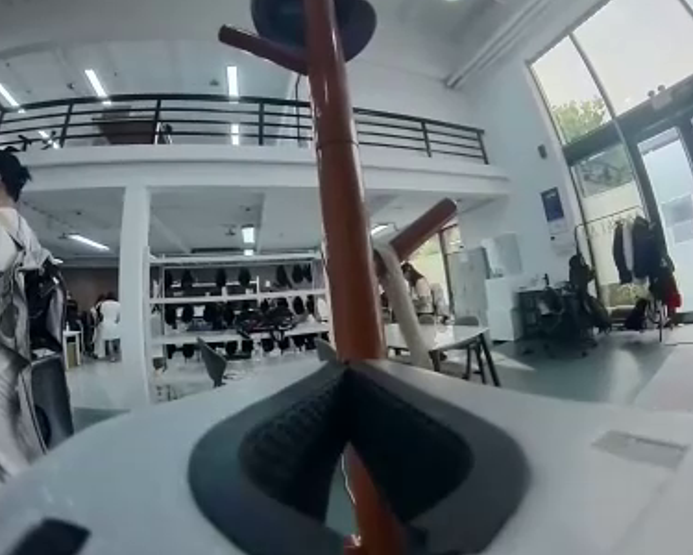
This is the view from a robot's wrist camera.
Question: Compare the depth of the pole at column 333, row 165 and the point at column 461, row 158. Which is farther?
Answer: point at column 461, row 158

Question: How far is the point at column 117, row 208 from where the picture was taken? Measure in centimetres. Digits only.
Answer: 294.3

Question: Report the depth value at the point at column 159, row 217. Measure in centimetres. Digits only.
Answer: 337.5

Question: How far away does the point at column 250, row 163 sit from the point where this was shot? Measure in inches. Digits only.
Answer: 112.8

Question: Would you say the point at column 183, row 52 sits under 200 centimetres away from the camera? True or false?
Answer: False.

